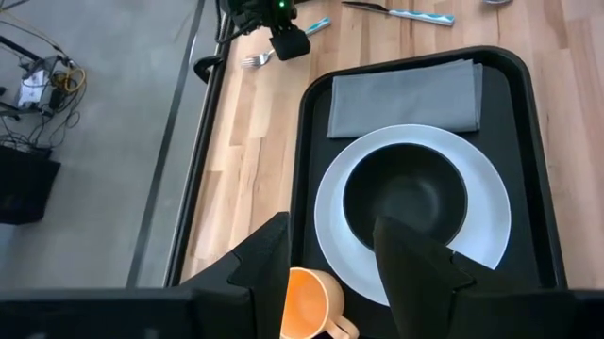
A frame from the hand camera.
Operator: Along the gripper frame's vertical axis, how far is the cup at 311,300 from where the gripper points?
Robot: down: 26 centimetres
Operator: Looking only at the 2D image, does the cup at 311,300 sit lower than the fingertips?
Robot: yes
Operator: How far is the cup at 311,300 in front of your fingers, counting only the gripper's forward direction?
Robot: 25 centimetres
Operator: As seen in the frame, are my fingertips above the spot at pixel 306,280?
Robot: yes
